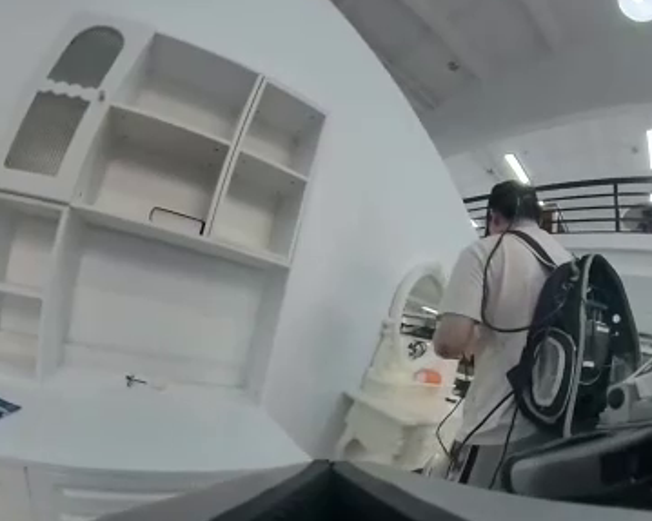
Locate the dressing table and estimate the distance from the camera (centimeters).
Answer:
[97, 434], 39.4 centimeters

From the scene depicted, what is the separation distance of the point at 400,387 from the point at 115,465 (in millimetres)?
1270

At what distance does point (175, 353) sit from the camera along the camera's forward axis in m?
0.890

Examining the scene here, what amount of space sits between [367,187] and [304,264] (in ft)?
1.821

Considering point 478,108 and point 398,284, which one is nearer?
point 398,284

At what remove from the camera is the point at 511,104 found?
156.11 inches

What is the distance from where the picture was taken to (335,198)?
132.8 centimetres

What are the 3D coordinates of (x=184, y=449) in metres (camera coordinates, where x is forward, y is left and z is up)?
(0.449, 0.309, -0.382)

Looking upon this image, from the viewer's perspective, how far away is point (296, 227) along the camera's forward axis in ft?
3.139

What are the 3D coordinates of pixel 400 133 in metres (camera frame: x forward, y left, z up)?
(1.638, -0.437, 0.781)

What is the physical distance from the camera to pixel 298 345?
1.161 m

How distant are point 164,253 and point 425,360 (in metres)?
1.524

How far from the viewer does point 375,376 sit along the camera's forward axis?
1321 millimetres

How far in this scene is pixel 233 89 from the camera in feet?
3.214

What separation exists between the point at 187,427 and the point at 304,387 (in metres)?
0.683

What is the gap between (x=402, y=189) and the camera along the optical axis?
1603mm

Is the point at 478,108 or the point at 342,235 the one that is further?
the point at 478,108

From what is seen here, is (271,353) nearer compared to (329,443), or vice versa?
(271,353)
